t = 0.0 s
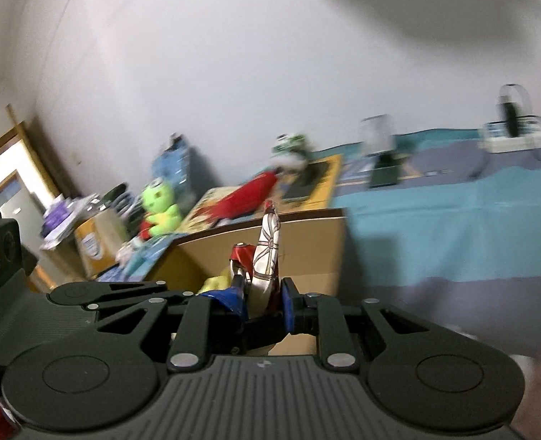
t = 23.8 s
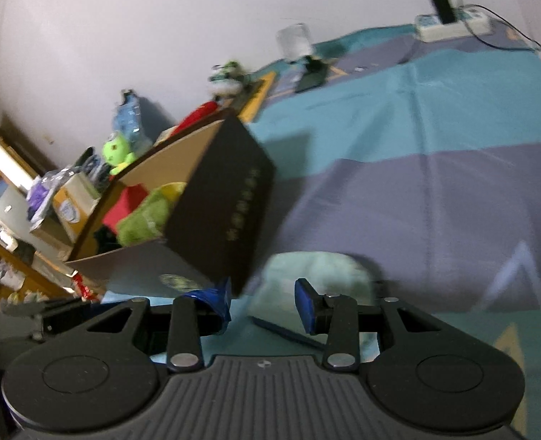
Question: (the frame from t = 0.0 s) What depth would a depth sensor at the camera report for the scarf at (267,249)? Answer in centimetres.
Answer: 13.9

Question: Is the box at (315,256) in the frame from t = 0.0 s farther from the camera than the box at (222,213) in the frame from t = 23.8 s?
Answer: Yes

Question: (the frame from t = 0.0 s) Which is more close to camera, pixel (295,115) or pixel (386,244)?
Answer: pixel (386,244)

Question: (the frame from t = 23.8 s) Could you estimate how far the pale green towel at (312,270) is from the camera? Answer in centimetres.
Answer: 21.1

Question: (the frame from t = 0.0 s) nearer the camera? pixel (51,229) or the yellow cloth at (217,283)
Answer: yellow cloth at (217,283)

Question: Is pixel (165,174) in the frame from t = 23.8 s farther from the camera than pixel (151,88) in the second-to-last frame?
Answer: No

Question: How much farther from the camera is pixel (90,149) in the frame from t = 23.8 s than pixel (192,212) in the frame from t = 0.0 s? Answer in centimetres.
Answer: 14.9

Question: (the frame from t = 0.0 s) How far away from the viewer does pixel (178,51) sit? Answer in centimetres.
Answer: 67.7

